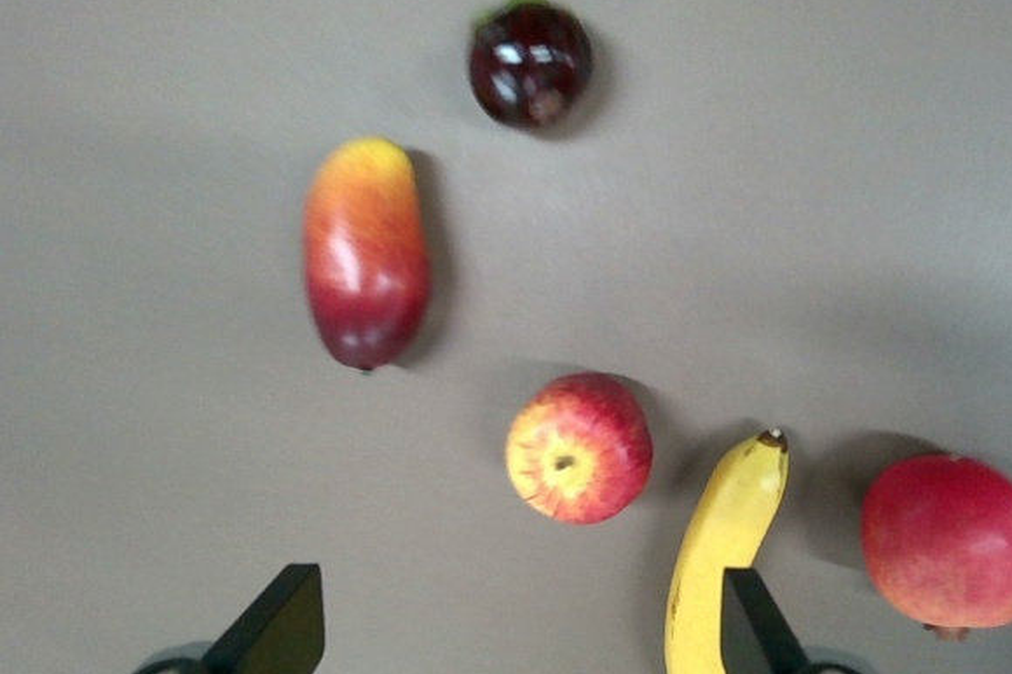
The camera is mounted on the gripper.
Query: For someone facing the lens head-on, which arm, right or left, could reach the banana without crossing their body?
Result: left
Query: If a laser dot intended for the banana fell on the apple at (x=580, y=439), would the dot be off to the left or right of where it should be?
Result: left
